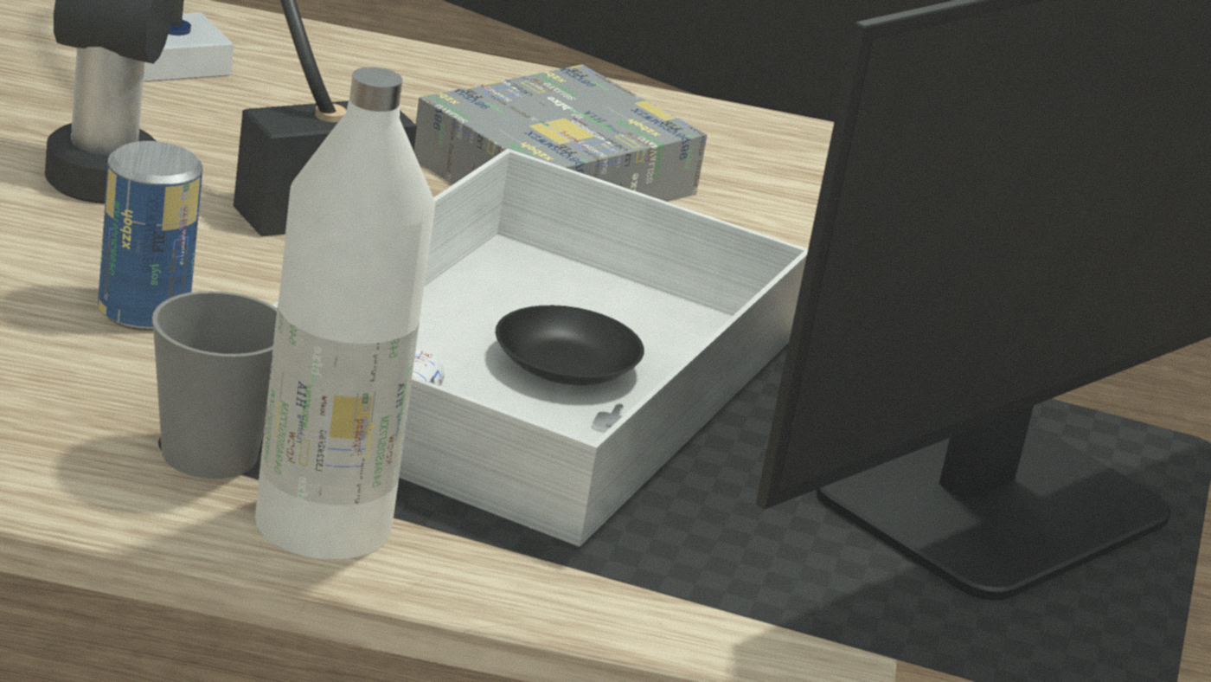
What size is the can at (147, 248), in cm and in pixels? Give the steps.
Actual size ~ 13.4 cm
Endpoints: (140, 330), (157, 142)
Apparent size = sqrt((157 - 140)**2 + (330 - 142)**2) = 189 px
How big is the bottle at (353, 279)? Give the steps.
Actual size ~ 31.7 cm
Endpoints: (322, 558), (377, 68)
Apparent size = sqrt((377 - 322)**2 + (558 - 68)**2) = 493 px
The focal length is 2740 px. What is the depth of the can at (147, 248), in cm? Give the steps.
Depth = focal length * actual size / apparent size = 2740 * 13.4 / 189 = 194.3 cm
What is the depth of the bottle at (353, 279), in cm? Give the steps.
Depth = focal length * actual size / apparent size = 2740 * 31.7 / 493 = 176.2 cm
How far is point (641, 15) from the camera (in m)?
5.053
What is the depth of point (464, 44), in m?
5.095
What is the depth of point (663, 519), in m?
1.832
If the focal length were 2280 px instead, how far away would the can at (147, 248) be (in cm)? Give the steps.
Depth = focal length * actual size / apparent size = 2280 * 13.4 / 189 = 161.7 cm
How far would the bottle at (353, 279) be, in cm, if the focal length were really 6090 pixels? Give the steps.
Depth = focal length * actual size / apparent size = 6090 * 31.7 / 493 = 391.6 cm
